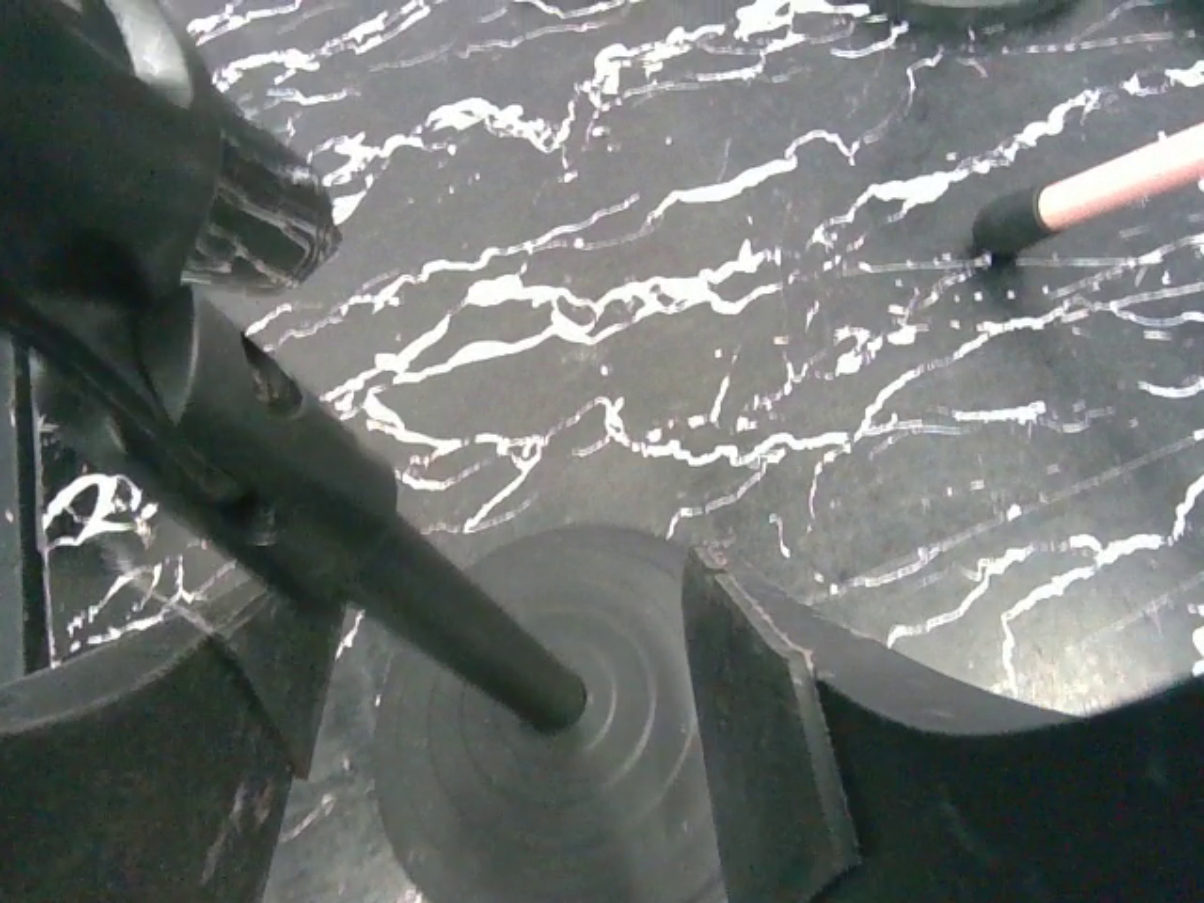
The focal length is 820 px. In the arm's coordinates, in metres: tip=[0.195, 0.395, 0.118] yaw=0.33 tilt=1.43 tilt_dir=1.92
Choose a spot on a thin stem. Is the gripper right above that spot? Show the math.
Thin stem: at (412, 574)
Spot straight below the gripper: (565, 676)
Error right in the image ≈ -0.013 m
Error up in the image ≈ -0.008 m (as if seen from straight overhead; perspective puts the point's pixel above the landing spot)
Image right, in the arm's axes = (cos(yaw), sin(yaw)) = (cos(0.33), sin(0.33)) = (0.946, 0.324)
Image up, in the arm's axes = (-sin(yaw), cos(yaw)) = (-0.324, 0.946)
Move = error right × image right + error up × image up = -0.013 × (0.946, 0.324) + (-0.008) × (-0.324, 0.946) = (-0.010, -0.012) m
New position = tip + move = (0.195, 0.395) + (-0.010, -0.012) = (0.185, 0.383) m
Length of the move = √((-0.010)² + (-0.012)²) = 0.016 m
Lined up (within 0.02 m)? 0.016 < 0.02, so yes
